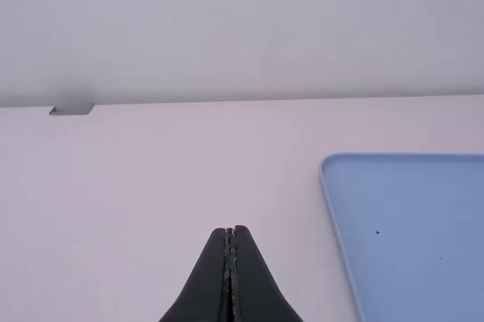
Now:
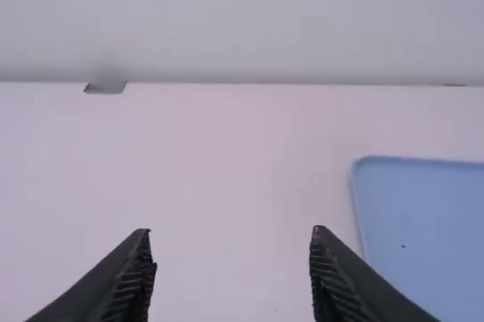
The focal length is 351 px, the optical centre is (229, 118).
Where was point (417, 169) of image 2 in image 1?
[384, 165]
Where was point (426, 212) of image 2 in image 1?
[396, 201]
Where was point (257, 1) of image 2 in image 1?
[221, 20]
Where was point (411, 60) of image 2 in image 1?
[370, 73]
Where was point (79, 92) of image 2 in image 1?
[44, 113]
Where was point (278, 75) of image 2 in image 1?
[245, 93]
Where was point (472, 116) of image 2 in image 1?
[431, 119]
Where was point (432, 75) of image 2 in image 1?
[391, 87]
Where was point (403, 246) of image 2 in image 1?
[377, 232]
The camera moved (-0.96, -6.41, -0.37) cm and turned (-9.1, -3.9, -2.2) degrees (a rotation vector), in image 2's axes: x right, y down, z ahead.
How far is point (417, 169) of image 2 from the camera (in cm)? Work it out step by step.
Match in image 1: (384, 165)
Lens distortion: small
Corrected for the turn = (384, 165) rotated by (9.1, 3.9, 2.2) degrees = (411, 116)
Shift in y = 116 - 169 = -53 px
Pixels from centre = 116 - 118 = -2 px
Depth = (focal length · move down - pixels from centre · move ahead) / shift = (351 · (-6.41) - (-2) · (-0.37)) / (-53) = (-2249.91 - 0.74) / (-53) = -2250.65 / (-53) = 42.5 cm
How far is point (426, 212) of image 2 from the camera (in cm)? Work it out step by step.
Match in image 1: (396, 201)
Lens distortion: small
Corrected for the turn = (396, 201) rotated by (9.1, 3.9, 2.2) degrees = (419, 152)
Shift in y = 152 - 212 = -60 px
Pixels from centre = 152 - 118 = 34 px
Depth = (focal length · move down - pixels from centre · move ahead) / shift = (351 · (-6.41) - 34 · (-0.37)) / (-60) = (-2249.91 - (-12.58)) / (-60) = -2237.33 / (-60) = 37.3 cm
